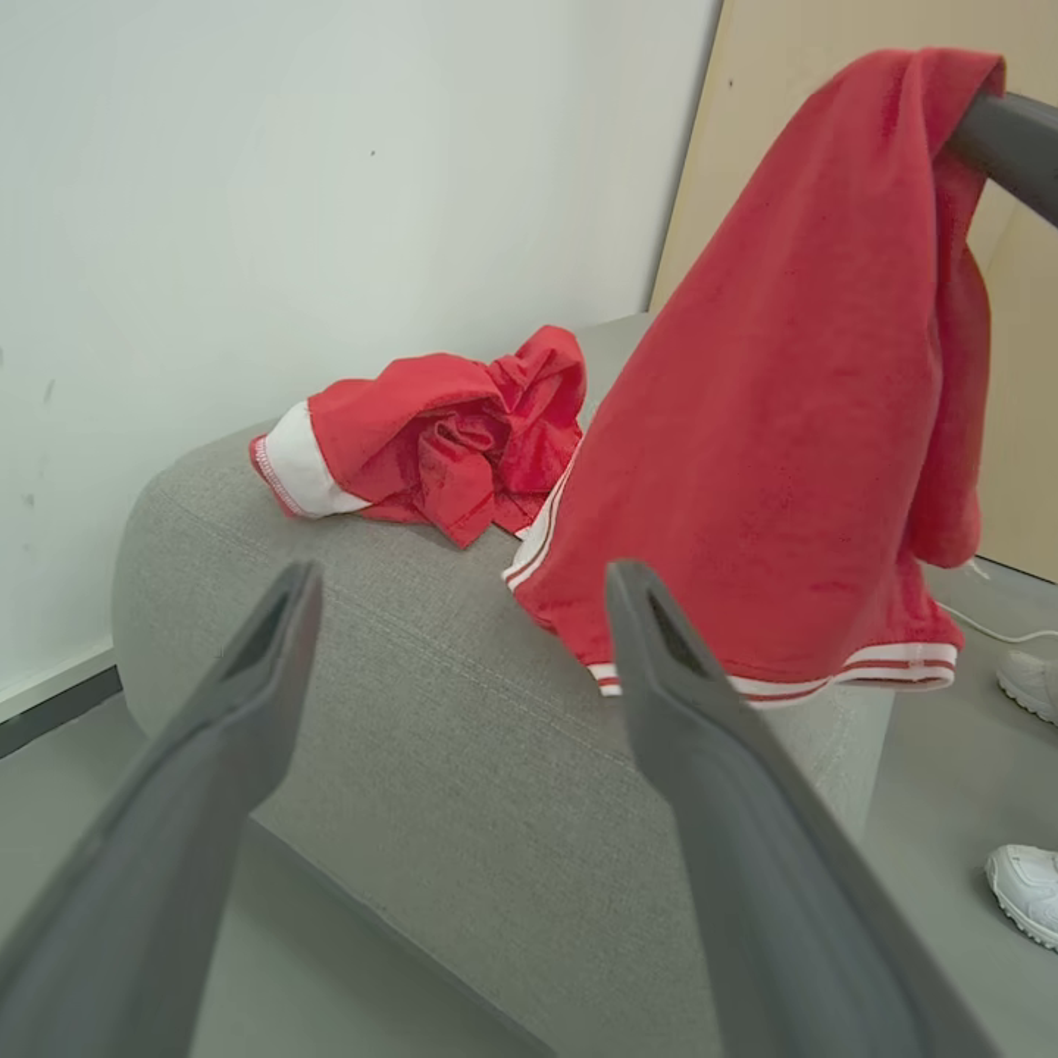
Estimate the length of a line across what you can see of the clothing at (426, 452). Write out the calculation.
Real size ~ 11.6 cm
Endpoints: (406, 359), (445, 534)
Apparent size = sqrt((445 - 406)**2 + (534 - 359)**2) = 179 px
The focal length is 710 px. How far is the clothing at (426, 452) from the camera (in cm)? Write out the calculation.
Depth = focal length * real size / apparent size = 710 * 11.6 / 179 = 46.0 cm
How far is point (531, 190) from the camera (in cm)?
106.9
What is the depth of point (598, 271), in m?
1.363
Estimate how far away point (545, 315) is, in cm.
126.0
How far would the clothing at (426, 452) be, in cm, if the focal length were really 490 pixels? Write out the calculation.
Depth = focal length * real size / apparent size = 490 * 11.6 / 179 = 31.8 cm
